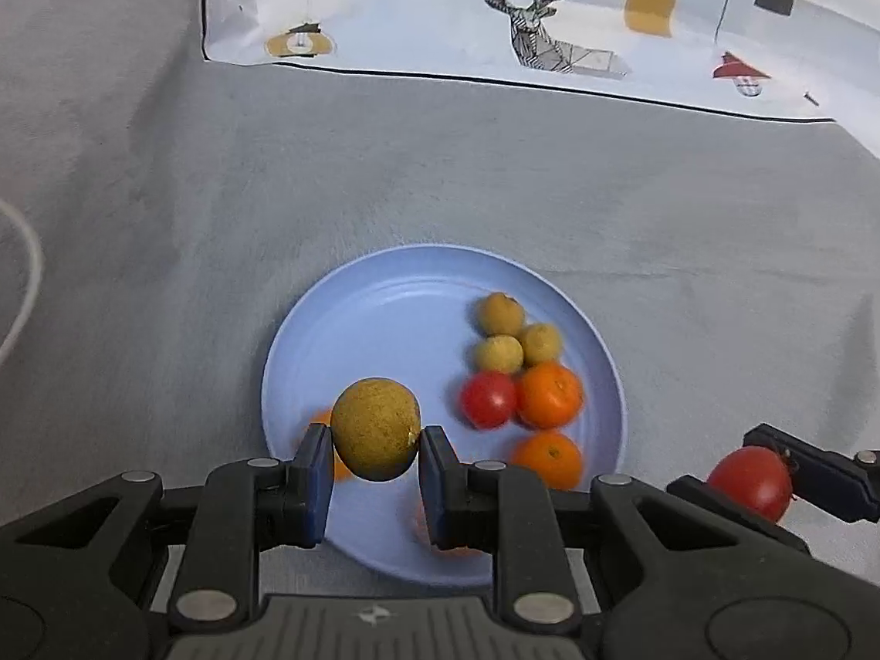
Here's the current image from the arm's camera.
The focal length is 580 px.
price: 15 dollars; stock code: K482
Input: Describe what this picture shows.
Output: A black gripper holds a round yellow-brown item above a plate with several small, round, fruit-like items on it.
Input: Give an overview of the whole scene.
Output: Two pairs of black gripper jaws reach in from the bottom and right, each holding a small round item. Below them, a light blue plate with orange, red and yellowish round items rests on a grey surface. A white sheet printed with a deer and other drawings lies along the top edge.
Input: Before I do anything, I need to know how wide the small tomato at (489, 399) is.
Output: Approximately 0.031 m
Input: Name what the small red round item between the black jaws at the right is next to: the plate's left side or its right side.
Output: The plate's right side
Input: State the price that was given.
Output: 15 dollars
